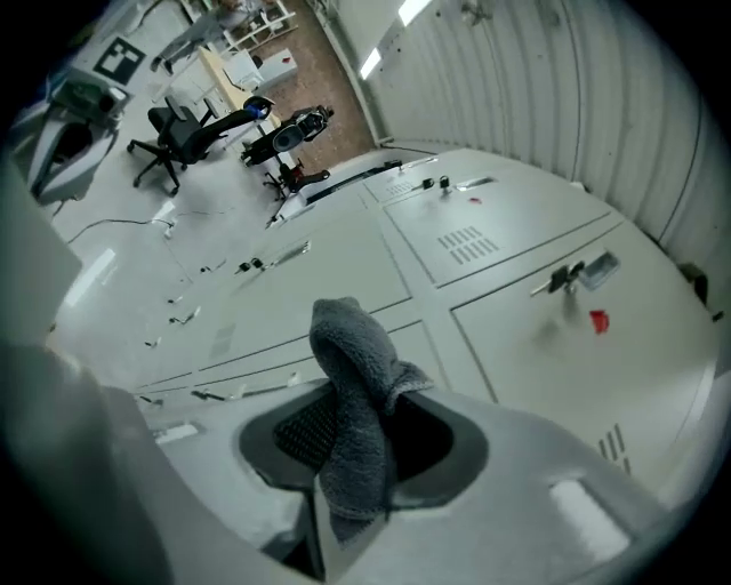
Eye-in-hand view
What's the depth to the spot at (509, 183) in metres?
0.273 metres
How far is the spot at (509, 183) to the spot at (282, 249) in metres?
0.563 metres
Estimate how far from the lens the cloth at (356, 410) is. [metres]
0.080 metres
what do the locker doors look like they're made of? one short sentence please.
they look like painted metal.
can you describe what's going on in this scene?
a gripper is holding a bunched-up grey cloth in front of a bank of pale metal lockers, some with keys hanging from their locks. off to the side there's an office area with a black swivel chair, a desk and a shiny light floor. a ribbed, pale wall runs along the other side.
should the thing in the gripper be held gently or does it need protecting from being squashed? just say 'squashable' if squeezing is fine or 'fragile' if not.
squashable
